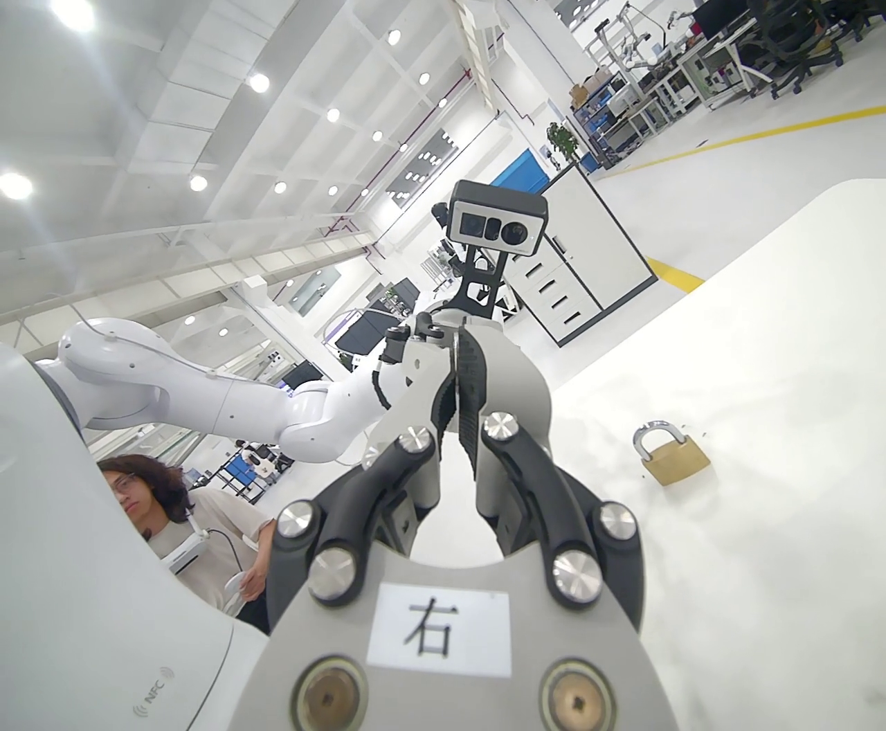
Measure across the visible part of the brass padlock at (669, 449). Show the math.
Real size ≈ 4.2 cm
Edge pixels: (646, 469), (687, 435)
Size in pixels = √((687 - 646)² + (469 - 435)²) = 53 px
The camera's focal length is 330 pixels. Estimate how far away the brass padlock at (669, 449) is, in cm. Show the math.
Distance from the camera = focal length · real size / size in pixels = 330 · 4.2 / 53 = 26.2 cm
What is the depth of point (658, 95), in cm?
464.7
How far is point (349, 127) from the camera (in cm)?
481.6
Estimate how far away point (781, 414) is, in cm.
24.7
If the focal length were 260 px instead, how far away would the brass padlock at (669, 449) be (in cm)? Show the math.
Distance from the camera = focal length · real size / size in pixels = 260 · 4.2 / 53 = 20.6 cm
